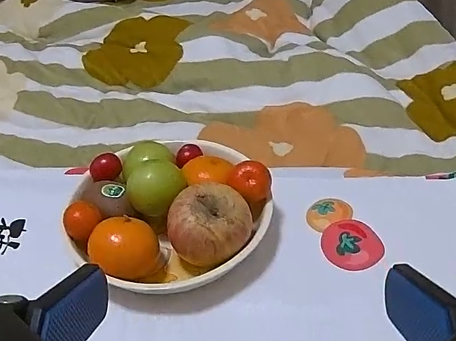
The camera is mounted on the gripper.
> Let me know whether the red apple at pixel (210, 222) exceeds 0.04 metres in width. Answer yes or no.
Yes
